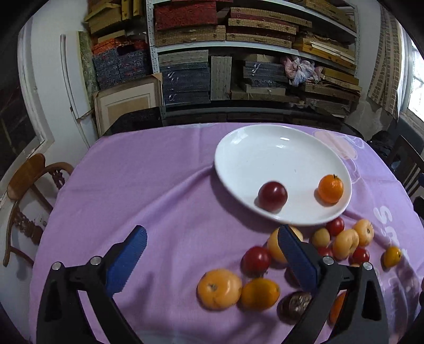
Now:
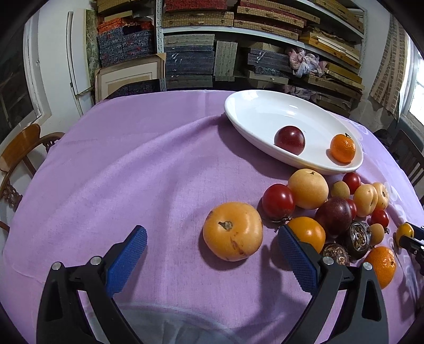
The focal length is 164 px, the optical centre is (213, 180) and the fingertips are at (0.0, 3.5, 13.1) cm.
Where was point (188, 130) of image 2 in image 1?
[182, 188]
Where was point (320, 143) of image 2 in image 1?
[309, 183]
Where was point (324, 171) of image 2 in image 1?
[305, 225]
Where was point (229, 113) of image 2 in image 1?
[218, 168]
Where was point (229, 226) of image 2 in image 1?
[214, 288]
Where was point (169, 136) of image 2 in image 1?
[165, 199]
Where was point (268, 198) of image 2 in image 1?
[247, 259]
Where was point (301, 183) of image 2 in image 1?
[277, 245]
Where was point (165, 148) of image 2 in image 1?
[163, 209]
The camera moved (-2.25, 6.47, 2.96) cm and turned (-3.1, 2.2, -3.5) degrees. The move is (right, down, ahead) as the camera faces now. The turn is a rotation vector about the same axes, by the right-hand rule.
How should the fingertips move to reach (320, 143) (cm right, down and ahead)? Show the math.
Match in image 1: (309, 183)
Lens distortion: too large to triangulate
Estimated depth ≈ 23.5 cm
Right of the camera ≈ 18.8 cm
Down from the camera ≈ -6.4 cm
Offset = (right, down, depth) − fingertips = (18.8, -6.4, 23.5) − (0.0, 3.5, 13.1) = (18.8, -9.9, 10.4) cm
Would closing now pinch that exact spot? no
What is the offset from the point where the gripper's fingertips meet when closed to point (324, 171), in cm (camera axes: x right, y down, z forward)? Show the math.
Match in image 1: (305, 225)
Lens distortion: too large to triangulate
Estimated depth ≈ 15.4 cm
Right of the camera ≈ 12.7 cm
Down from the camera ≈ -1.1 cm
Offset = (right, down, depth) − fingertips = (12.7, -1.1, 15.4) − (0.0, 3.5, 13.1) = (12.7, -4.6, 2.3) cm
Would closing now pinch that exact spot? no
